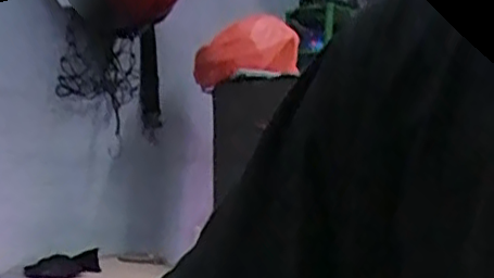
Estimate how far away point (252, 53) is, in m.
1.446
